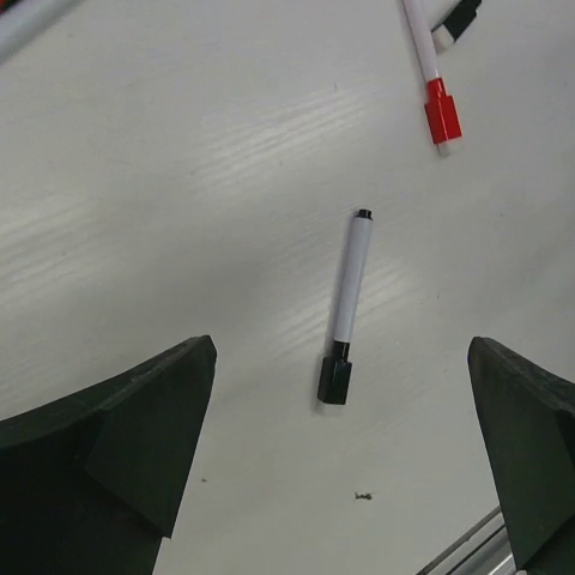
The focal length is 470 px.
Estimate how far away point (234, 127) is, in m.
0.22
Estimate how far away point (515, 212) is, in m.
0.30
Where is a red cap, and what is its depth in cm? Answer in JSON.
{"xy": [440, 108], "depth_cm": 25.7}
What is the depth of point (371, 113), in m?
0.25
